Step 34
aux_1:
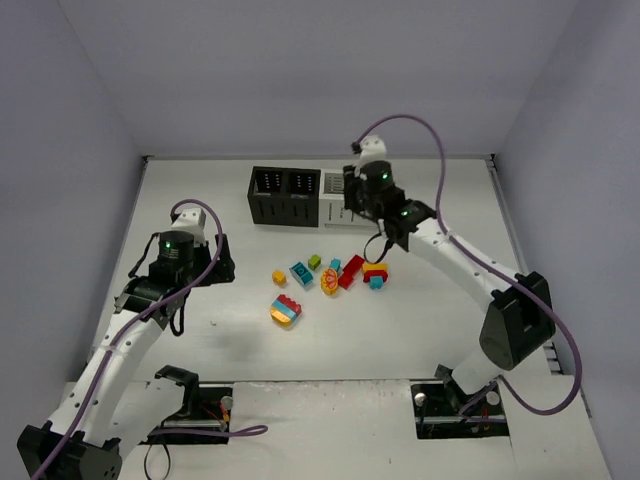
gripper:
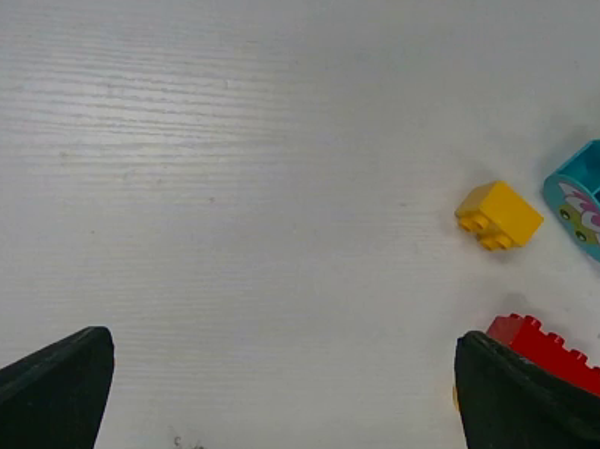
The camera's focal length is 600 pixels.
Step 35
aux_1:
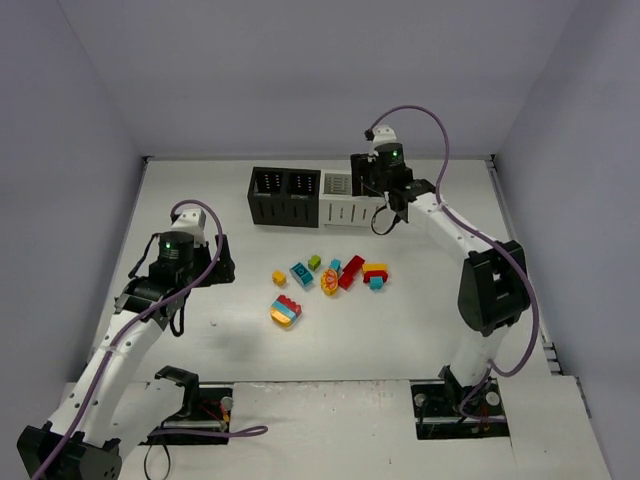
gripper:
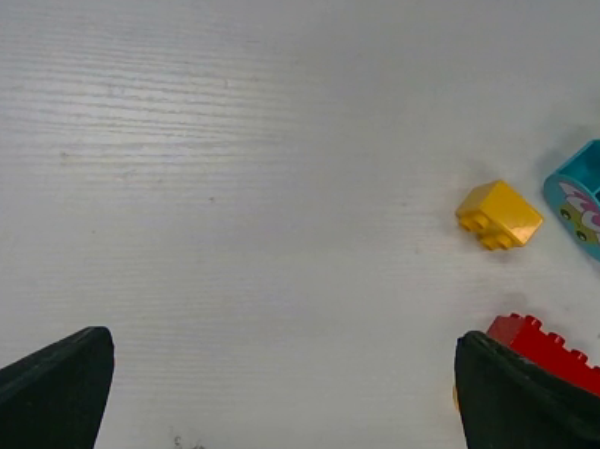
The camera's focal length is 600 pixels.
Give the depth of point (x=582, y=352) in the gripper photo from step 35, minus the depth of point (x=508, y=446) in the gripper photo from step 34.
19.3cm

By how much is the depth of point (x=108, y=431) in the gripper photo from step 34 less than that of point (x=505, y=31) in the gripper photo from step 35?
4.9cm

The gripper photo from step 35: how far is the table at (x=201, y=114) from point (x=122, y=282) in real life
9.5cm

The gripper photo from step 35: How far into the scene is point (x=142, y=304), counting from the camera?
29.8cm

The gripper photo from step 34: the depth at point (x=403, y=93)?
32.8cm

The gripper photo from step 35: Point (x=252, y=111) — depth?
31.5cm

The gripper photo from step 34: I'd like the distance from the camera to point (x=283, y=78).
31.9cm

